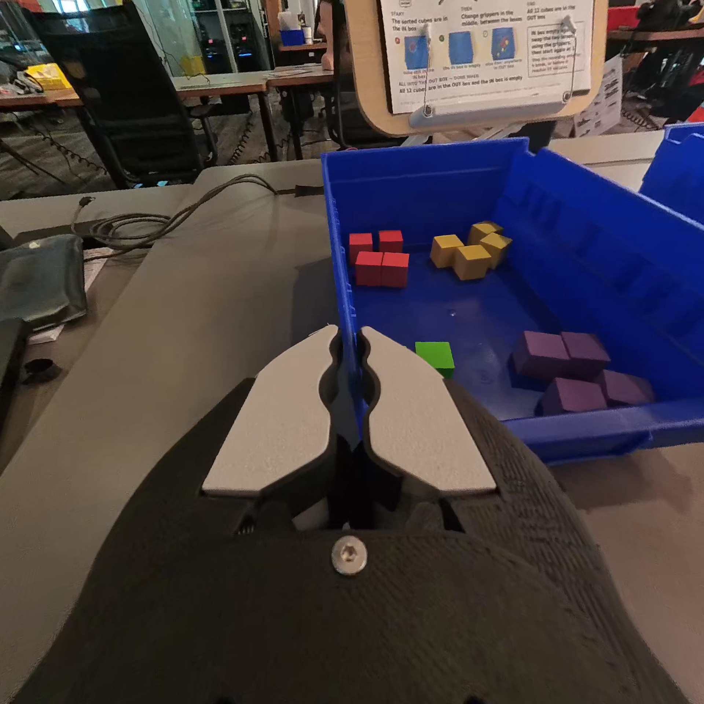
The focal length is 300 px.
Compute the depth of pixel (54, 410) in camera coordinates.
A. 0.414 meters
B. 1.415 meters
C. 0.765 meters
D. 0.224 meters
D. 0.224 meters
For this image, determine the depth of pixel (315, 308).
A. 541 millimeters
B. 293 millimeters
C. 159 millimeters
B. 293 millimeters
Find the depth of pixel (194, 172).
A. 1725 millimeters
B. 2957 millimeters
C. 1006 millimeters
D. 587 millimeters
A. 1725 millimeters
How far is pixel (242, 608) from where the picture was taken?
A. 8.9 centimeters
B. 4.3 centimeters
B. 4.3 centimeters
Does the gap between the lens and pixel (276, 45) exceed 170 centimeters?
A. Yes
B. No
A. Yes
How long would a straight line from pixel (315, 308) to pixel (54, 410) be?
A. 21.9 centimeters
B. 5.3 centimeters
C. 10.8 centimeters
A. 21.9 centimeters
